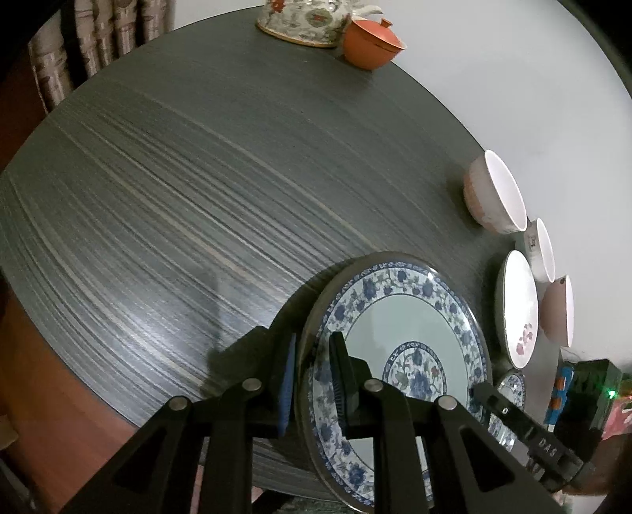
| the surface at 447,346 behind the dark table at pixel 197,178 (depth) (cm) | 3.3 |
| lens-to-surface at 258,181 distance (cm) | 16.3 |
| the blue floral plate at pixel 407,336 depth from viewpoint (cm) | 16.4 |
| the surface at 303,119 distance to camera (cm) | 19.1 |
